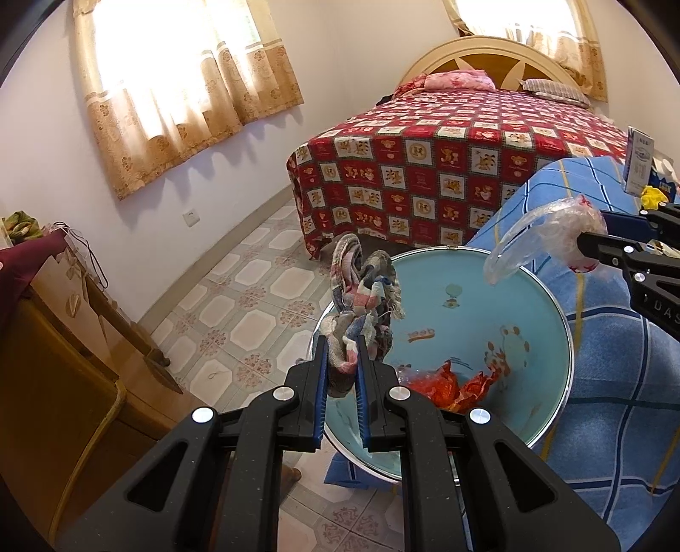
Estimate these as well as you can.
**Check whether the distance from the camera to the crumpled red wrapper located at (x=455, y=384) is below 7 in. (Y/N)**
N

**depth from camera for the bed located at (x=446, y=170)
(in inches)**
The camera is 26.7 in from the bed located at (x=446, y=170).

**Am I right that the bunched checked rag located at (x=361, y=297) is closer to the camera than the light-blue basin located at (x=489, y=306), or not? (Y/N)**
Y

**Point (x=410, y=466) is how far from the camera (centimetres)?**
It's about 4.9 cm away.

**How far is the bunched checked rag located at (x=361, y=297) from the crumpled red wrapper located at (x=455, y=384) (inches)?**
About 10.1 in.

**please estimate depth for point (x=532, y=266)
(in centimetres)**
Somewhere near 25.5 cm.

